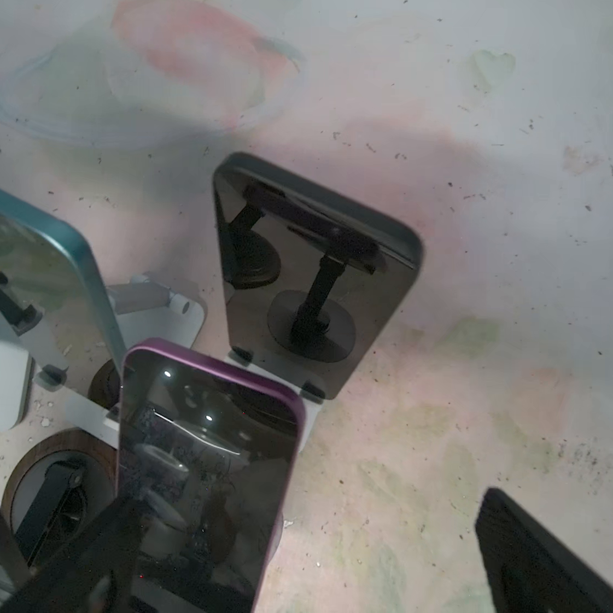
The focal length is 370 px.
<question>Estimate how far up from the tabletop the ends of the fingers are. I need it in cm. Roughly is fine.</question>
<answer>18 cm</answer>
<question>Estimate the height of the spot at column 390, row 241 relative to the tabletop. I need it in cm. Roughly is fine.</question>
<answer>18 cm</answer>
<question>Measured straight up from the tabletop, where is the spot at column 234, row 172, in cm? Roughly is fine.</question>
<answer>18 cm</answer>
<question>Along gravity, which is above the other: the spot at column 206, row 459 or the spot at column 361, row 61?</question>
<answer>the spot at column 206, row 459</answer>
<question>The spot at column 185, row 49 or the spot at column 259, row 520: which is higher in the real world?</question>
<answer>the spot at column 259, row 520</answer>
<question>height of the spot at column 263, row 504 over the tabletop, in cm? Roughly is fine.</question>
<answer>13 cm</answer>
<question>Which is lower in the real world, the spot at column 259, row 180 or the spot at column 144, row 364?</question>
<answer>the spot at column 144, row 364</answer>
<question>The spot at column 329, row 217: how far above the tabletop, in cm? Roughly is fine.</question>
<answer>18 cm</answer>
